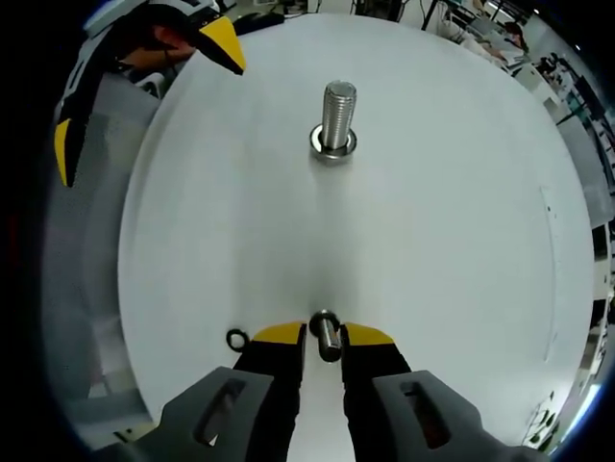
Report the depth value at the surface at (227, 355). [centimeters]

approx. 13 cm

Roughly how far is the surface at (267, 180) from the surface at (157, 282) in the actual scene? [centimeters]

approx. 13 cm

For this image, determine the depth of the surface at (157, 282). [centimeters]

approx. 14 cm

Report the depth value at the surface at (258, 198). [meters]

approx. 0.15 m

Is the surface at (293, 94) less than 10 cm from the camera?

no

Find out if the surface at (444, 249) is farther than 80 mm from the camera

yes

